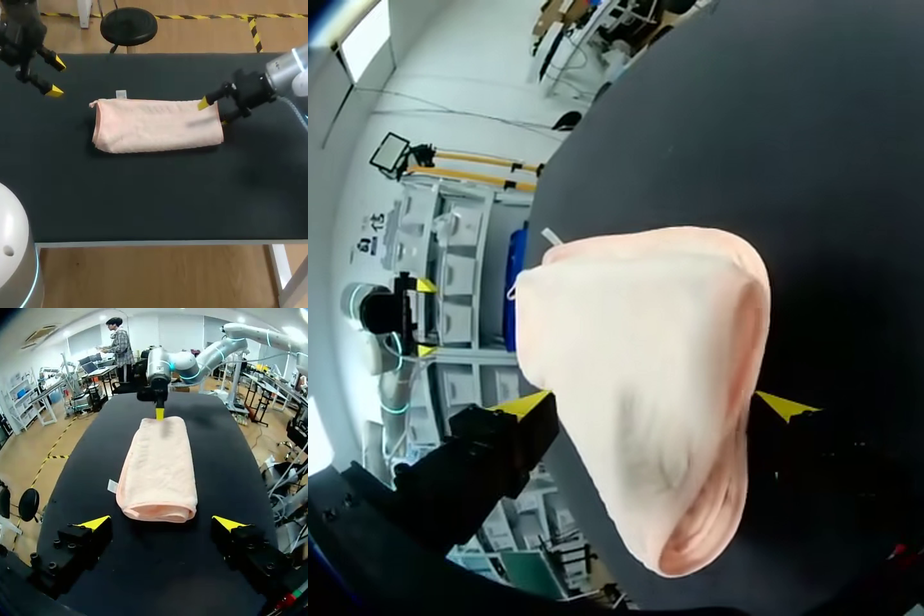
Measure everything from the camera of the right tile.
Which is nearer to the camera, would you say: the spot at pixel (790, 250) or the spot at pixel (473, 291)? The spot at pixel (790, 250)
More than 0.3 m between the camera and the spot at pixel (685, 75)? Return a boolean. False
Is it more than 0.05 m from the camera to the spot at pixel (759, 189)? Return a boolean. True
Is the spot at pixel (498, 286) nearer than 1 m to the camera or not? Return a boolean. False
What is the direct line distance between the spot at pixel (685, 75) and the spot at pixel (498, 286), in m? 2.484 m
